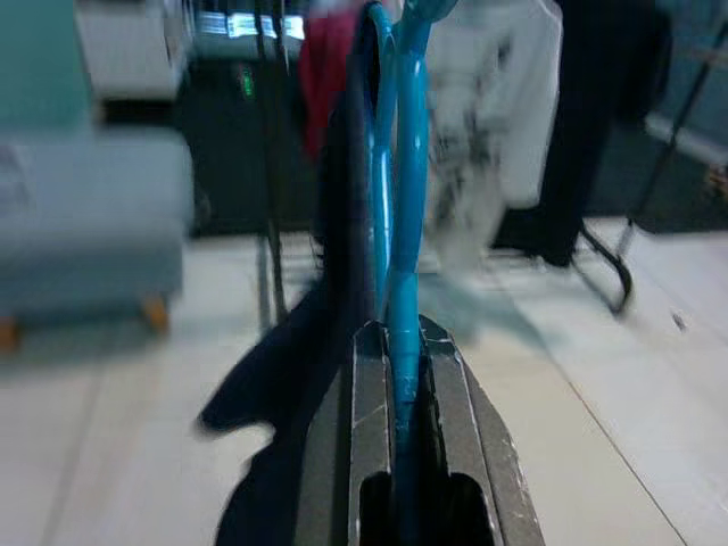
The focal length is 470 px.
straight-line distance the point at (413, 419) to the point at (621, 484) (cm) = 98
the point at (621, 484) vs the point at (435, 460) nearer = point at (435, 460)
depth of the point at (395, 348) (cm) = 9
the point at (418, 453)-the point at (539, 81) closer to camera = point at (418, 453)
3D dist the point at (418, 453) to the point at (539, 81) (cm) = 90
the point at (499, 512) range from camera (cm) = 6
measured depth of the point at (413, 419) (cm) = 8
